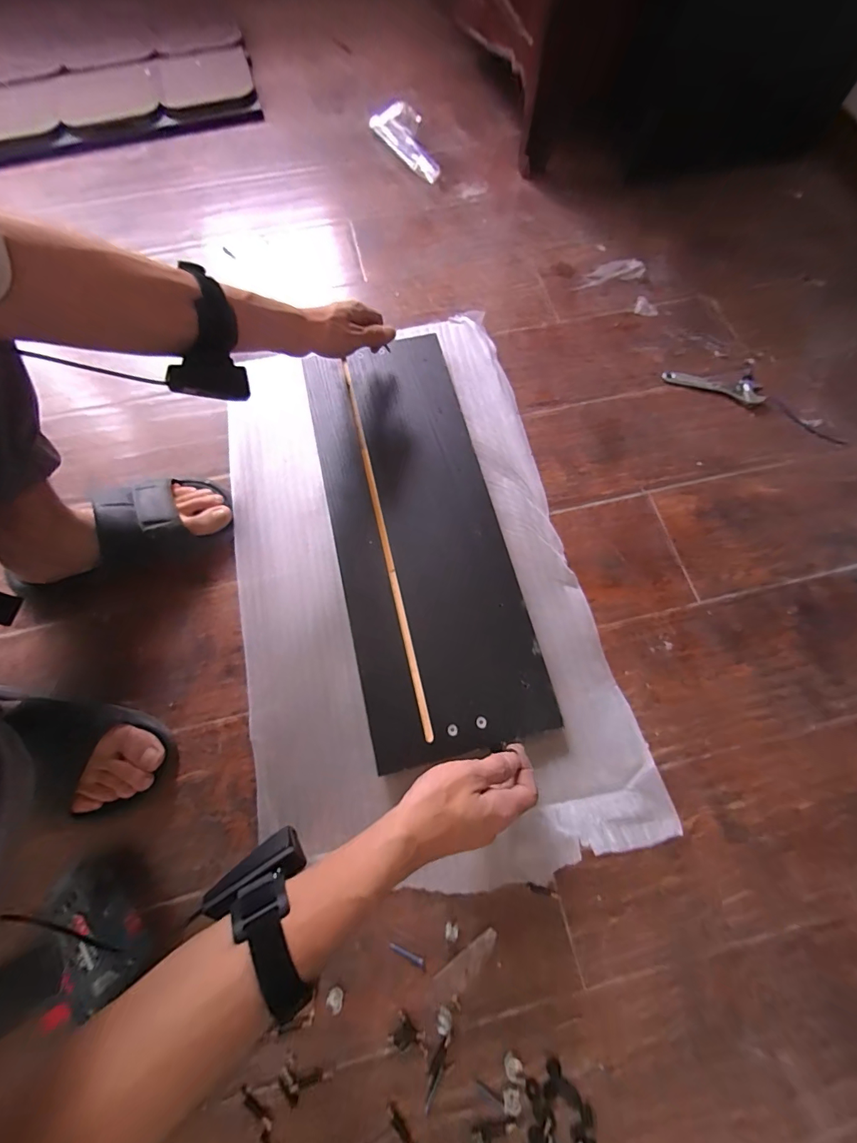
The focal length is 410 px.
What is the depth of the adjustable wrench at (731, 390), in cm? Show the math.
Opposite edges: (663, 372), (766, 401)
Physical size across the line of sight ≈ 16.3 cm
Size in pixels = √((766 − 663)² + (401 − 372)²) = 107 px
Depth = focal length × physical size / size in pixels = 410 × 16.3 / 107 = 62.5 cm
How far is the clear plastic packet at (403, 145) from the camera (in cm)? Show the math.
Opposite edges: (373, 115), (438, 179)
Physical size across the line of sight ≈ 18.0 cm
Size in pixels = √((438 − 373)² + (179 − 115)²) = 91 px
Depth = focal length × physical size / size in pixels = 410 × 18.0 / 91 = 81.1 cm
